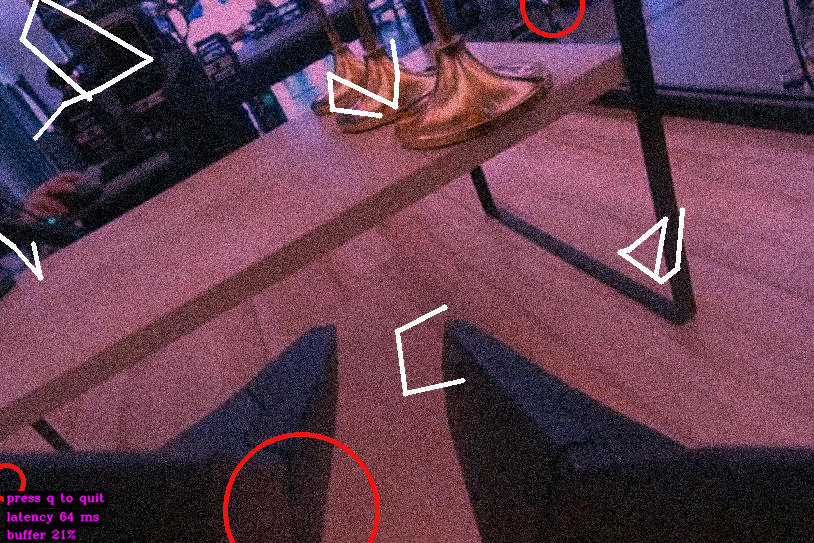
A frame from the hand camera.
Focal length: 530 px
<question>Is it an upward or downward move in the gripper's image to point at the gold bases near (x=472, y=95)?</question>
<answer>It's up.</answer>
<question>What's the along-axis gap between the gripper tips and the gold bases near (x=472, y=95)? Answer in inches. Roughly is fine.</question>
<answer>The gold bases near (x=472, y=95): 5 inches.</answer>
